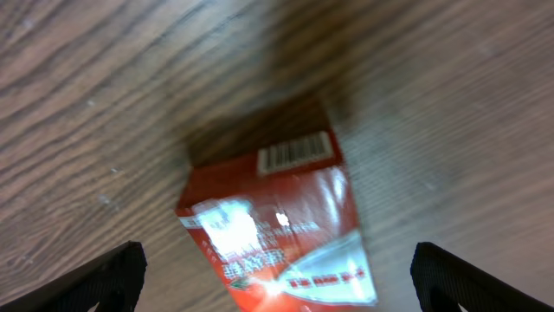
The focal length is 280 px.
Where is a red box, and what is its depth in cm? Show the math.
Position in the image: (266, 211)
Edge pixels: (207, 258), (356, 215)
Apparent size = sqrt((356 - 207)^2 + (258 - 215)^2) = 155 px
True size: about 6.1 cm
Distance = focal length * true size / apparent size = 280 * 6.1 / 155 = 11.0 cm
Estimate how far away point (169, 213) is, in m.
0.150
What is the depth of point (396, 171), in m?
0.136
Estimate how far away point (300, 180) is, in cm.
9.8
